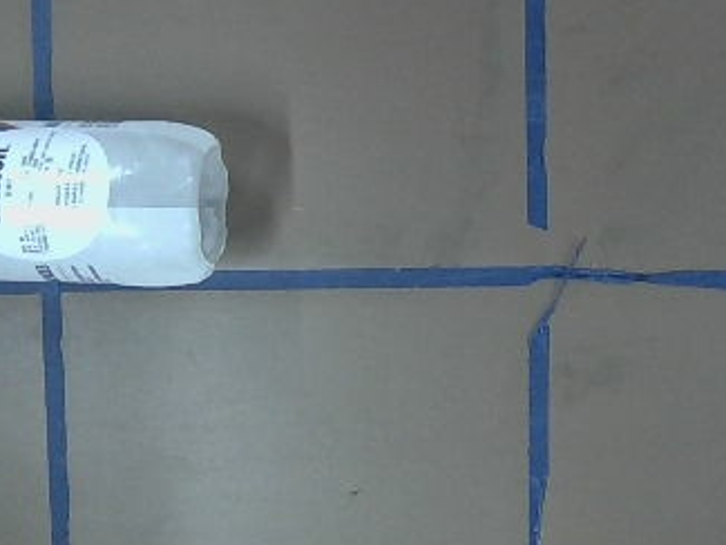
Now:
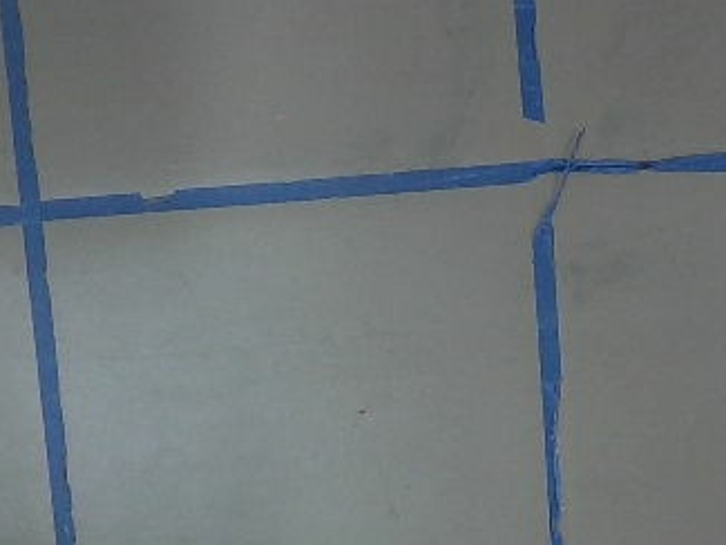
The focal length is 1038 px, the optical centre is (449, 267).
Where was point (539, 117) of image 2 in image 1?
[543, 224]
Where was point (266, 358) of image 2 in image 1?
[268, 436]
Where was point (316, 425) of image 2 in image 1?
[310, 503]
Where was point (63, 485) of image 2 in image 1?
[64, 544]
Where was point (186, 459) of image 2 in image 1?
[184, 527]
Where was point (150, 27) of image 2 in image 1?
[177, 115]
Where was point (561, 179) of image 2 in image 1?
[560, 285]
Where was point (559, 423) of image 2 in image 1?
[543, 516]
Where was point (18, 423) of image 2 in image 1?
[25, 482]
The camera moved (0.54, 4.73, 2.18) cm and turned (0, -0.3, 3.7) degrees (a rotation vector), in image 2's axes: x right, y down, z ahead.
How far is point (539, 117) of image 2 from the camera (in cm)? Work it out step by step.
In image 1: (543, 224)
Lens distortion: small
Corrected for the turn = (543, 224) rotated by (0, 0.3, -3.7) degrees = (546, 218)
Shift in y = 218 − 117 = 101 px
Pixels from centre = 218 − 267 = -49 px
Depth = (focal length × move down − pixels from centre × move ahead) ÷ shift = (1038 × 4.73 − (-49) × 2.18) ÷ 101 = (4909.74 − (-106.82)) ÷ 101 = 5016.56 ÷ 101 = 49.7 cm
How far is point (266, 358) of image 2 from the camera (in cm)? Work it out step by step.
In image 1: (268, 436)
Lens distortion: small
Corrected for the turn = (268, 436) rotated by (0, 0.3, -3.7) degrees = (285, 447)
Shift in y = 447 − 358 = 89 px
Pixels from centre = 447 − 267 = 180 px
Depth = (focal length × move down − pixels from centre × move ahead) ÷ shift = (1038 × 4.73 − 180 × 2.18) ÷ 89 = (4909.74 − 392.4) ÷ 89 = 4517.34 ÷ 89 = 50.8 cm
